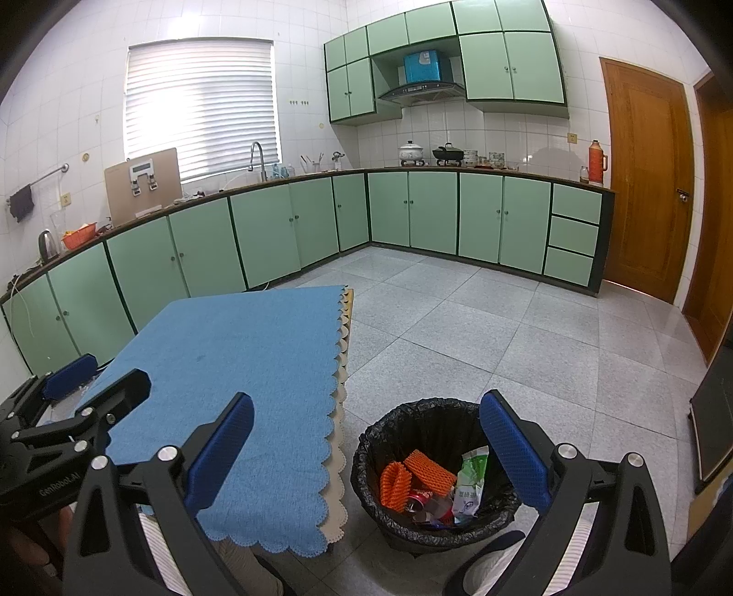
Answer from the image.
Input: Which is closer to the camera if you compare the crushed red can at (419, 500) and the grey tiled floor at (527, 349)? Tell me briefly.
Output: the crushed red can
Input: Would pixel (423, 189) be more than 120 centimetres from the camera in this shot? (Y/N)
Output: Y
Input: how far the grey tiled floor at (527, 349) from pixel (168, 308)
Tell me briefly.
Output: 146 centimetres
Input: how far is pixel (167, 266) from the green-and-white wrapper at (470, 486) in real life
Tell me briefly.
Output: Approximately 184 centimetres.
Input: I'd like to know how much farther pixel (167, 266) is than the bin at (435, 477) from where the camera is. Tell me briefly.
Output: Pixel (167, 266) is 86 centimetres farther back.
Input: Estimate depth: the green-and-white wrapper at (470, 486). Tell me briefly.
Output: It's roughly 51 centimetres from the lens.
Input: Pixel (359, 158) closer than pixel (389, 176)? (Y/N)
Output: N
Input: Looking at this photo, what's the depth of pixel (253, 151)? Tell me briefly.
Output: It's 190 centimetres away.
